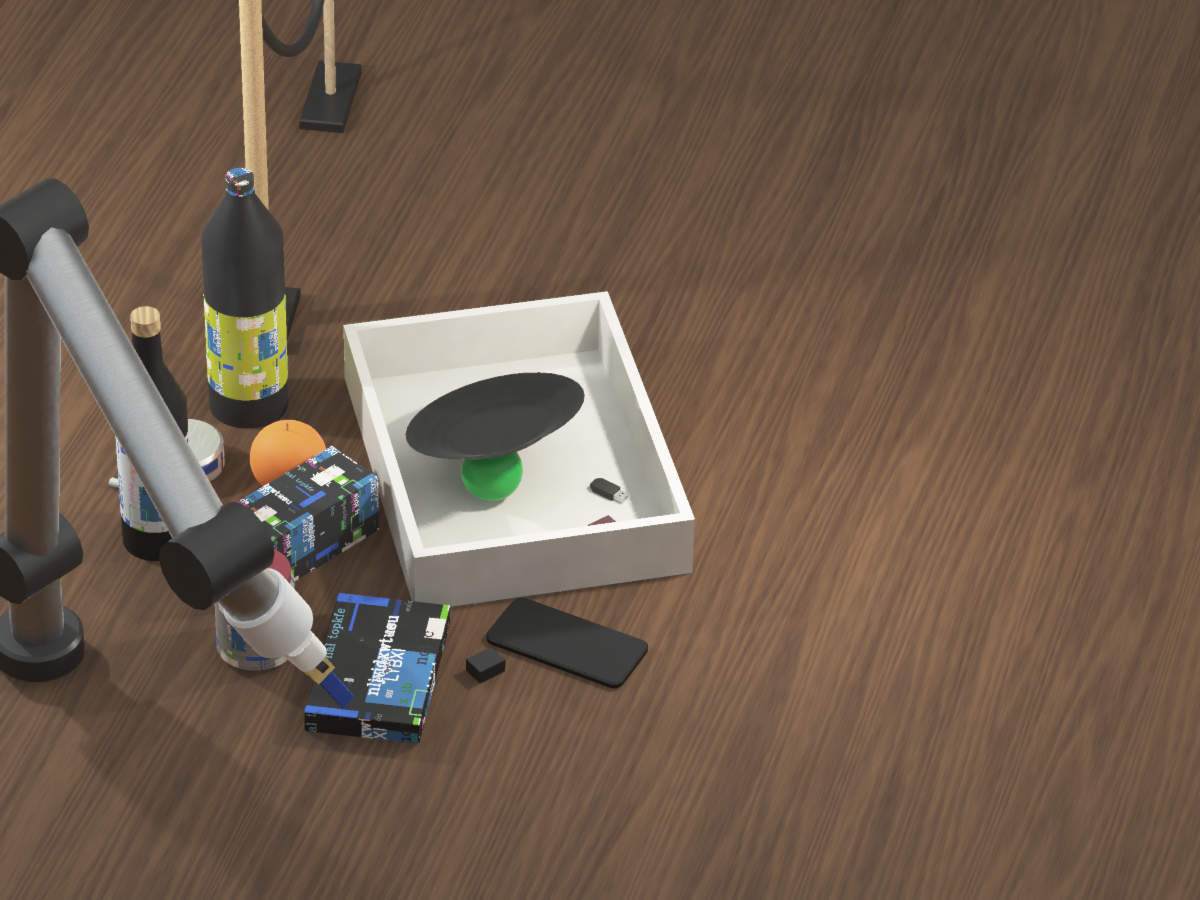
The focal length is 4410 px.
The range from the camera to the spot at [776, 170] is 5.25 m.
Going straight from the phone located at [567, 642] to the box located at [380, 667] covers 0.20 m.
The straight-line distance between the plate located at [495, 416] and the bottle located at [245, 308] is 0.29 m.
The distance from the camera to the spot at [479, 489] is 4.73 m.
The direct distance between the spot at [973, 768] and the spot at [411, 656] works out to 0.59 m.
